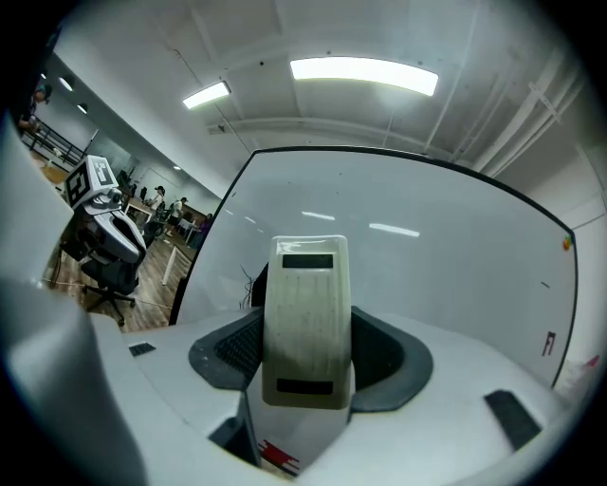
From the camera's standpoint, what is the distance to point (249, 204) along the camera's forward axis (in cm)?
41.6

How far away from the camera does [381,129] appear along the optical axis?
1.647m

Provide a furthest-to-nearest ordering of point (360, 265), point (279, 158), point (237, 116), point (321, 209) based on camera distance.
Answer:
point (237, 116), point (279, 158), point (321, 209), point (360, 265)

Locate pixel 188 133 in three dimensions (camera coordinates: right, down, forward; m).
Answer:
(-3.140, -2.803, 2.664)

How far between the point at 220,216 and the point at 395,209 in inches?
20.53

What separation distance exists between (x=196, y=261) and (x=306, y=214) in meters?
0.430

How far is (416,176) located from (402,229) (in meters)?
0.137

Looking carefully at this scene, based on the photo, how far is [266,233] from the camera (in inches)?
13.80

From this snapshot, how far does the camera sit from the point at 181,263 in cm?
275.7

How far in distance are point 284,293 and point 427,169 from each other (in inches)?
15.00

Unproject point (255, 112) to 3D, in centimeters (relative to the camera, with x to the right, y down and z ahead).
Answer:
(-104.6, -262.9, 233.9)

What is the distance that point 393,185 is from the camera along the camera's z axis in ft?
0.880

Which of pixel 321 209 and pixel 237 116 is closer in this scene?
pixel 321 209

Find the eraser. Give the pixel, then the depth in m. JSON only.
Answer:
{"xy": [305, 323], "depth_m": 0.077}

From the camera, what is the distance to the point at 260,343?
0.077 m

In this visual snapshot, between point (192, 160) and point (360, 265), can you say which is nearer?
point (360, 265)

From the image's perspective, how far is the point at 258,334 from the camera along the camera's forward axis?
75 mm

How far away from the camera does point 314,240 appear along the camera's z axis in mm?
95
